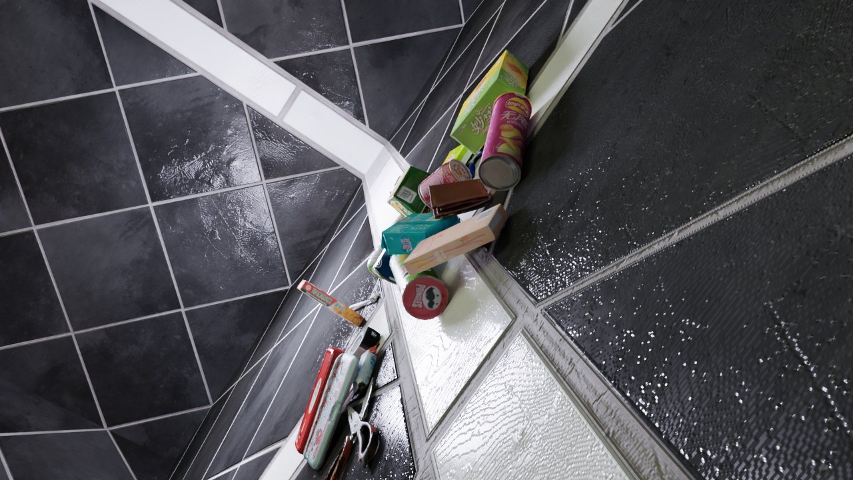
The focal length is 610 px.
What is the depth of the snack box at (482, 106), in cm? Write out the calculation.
Opposite edges: (521, 61), (457, 142)
Actual size across the line of sight ≈ 21.7 cm
Apparent size = √((521 − 457)² + (142 − 61)²) = 103 px
Depth = focal length × actual size / apparent size = 610 × 21.7 / 103 = 128.5 cm
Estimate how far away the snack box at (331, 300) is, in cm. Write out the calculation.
Opposite edges: (299, 283), (363, 324)
Actual size across the line of sight ≈ 17.3 cm
Apparent size = √((363 − 299)² + (324 − 283)²) = 76 px
Depth = focal length × actual size / apparent size = 610 × 17.3 / 76 = 138.9 cm
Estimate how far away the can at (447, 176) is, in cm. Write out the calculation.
Opposite edges: (420, 198), (466, 165)
Actual size across the line of sight ≈ 11.2 cm
Apparent size = √((466 − 420)² + (198 − 165)²) = 57 px
Depth = focal length × actual size / apparent size = 610 × 11.2 / 57 = 119.9 cm
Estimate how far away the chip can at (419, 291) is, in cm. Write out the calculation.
Opposite edges: (405, 254), (428, 319)
Actual size across the line of sight ≈ 11.8 cm
Apparent size = √((428 − 405)² + (319 − 254)²) = 69 px
Depth = focal length × actual size / apparent size = 610 × 11.8 / 69 = 104.3 cm
